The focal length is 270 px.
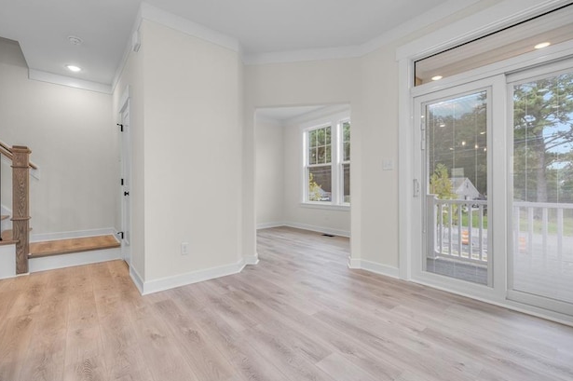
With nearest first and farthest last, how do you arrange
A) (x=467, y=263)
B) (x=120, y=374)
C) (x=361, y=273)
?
(x=120, y=374) < (x=467, y=263) < (x=361, y=273)

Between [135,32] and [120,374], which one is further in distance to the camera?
[135,32]

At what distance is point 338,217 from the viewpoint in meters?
5.77

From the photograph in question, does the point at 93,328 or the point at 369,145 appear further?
the point at 369,145

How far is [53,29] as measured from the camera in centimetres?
296

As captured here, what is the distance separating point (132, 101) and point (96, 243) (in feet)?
7.17

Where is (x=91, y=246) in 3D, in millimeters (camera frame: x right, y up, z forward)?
(-2649, -760, 3670)

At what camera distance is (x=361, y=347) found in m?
1.74

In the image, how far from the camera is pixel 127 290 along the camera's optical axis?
8.94ft

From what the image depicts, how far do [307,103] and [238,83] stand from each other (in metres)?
0.93

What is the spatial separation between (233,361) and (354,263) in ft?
7.04

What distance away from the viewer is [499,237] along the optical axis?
93.1 inches

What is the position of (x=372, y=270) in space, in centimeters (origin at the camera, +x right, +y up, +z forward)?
(103, -96, 326)

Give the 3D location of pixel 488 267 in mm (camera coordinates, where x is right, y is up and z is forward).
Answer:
(1831, -700, 2450)

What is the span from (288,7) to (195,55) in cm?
109

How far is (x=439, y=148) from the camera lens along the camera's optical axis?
2787 millimetres

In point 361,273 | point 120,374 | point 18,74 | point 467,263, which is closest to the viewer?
point 120,374

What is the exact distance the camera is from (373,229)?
10.7 ft

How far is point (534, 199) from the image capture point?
223 centimetres

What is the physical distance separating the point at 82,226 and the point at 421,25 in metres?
5.55

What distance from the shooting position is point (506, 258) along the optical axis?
7.68 feet

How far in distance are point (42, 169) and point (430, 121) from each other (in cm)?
545
